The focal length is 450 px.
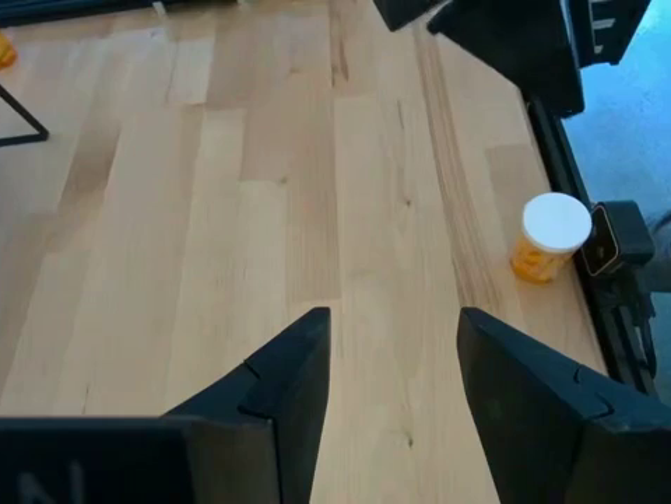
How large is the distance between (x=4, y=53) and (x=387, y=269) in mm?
563

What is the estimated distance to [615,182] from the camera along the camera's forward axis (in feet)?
4.15

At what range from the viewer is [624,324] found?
33.0 cm

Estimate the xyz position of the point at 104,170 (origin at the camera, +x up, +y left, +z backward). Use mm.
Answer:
(85, 241, -479)

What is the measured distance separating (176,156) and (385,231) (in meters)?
0.24

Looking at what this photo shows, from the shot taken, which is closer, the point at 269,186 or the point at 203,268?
the point at 203,268

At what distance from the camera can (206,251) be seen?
0.41 metres

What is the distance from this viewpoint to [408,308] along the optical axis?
1.186ft

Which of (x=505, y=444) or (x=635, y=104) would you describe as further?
(x=635, y=104)

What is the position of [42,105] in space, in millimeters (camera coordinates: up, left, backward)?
(172, 344, -541)

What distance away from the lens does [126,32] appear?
1.929ft

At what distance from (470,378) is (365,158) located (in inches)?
14.35

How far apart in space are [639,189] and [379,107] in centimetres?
112.8

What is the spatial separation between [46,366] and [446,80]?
0.46 m

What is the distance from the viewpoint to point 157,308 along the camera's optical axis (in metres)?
0.39

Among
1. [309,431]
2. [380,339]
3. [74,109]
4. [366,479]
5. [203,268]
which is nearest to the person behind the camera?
[309,431]

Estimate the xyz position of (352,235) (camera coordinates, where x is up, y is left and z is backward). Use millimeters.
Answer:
(14, -16, -400)

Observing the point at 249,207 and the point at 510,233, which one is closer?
the point at 510,233

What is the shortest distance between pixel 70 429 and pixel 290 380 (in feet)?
0.13

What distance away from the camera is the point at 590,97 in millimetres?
1427

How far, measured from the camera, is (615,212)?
314 millimetres

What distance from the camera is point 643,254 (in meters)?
0.30

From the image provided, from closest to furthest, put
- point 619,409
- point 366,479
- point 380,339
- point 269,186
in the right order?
1. point 619,409
2. point 366,479
3. point 380,339
4. point 269,186
